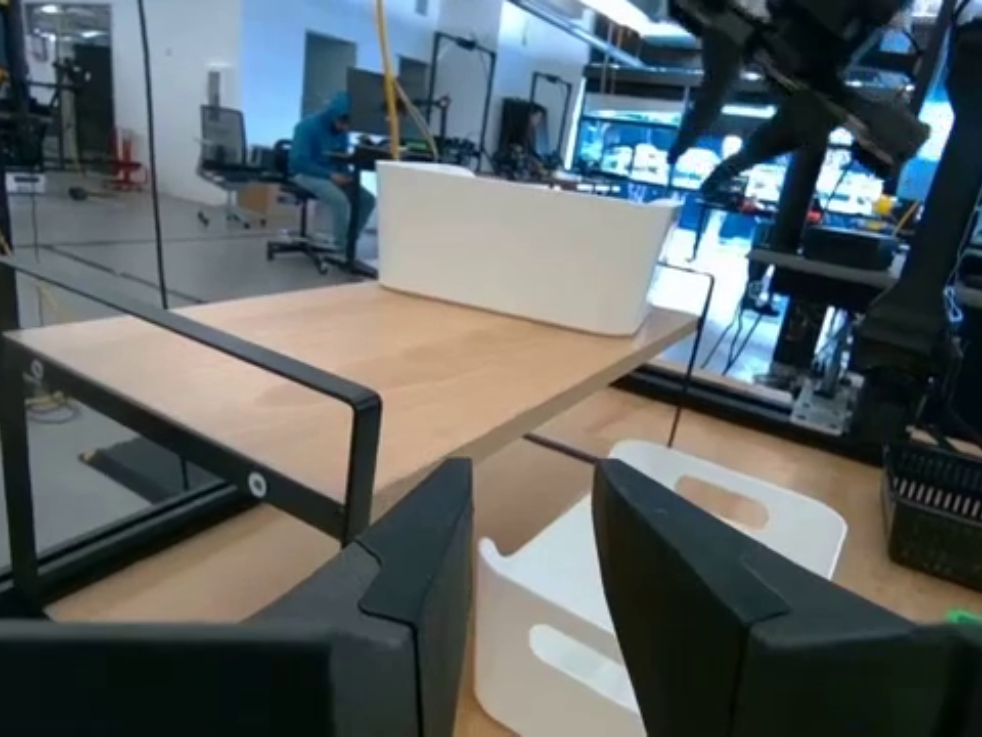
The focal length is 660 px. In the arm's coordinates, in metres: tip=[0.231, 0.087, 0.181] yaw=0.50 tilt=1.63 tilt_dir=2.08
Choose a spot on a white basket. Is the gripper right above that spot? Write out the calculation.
White basket: pixel (532, 252)
Going straight down, the gripper lands at: (491, 724)
Offset right in the image ≈ 0.024 m
Offset up in the image ≈ 0.322 m
Image right, in the arm's axes = (cos(yaw), sin(yaw)) = (cos(0.50), sin(0.50)) = (0.878, 0.479)
Image up, in the arm's axes = (-sin(yaw), cos(yaw)) = (-0.479, 0.878)
Move = offset right × image right + offset up × image up = 0.024 × (0.878, 0.479) + 0.322 × (-0.479, 0.878) = (-0.133, 0.294) m
New position = tip + move = (0.231, 0.087) + (-0.133, 0.294) = (0.098, 0.381) m
Distance to move = √((-0.133)² + 0.294²) = 0.323 m
Lined up (within 0.02 m)? 0.323 ≥ 0.02, so no
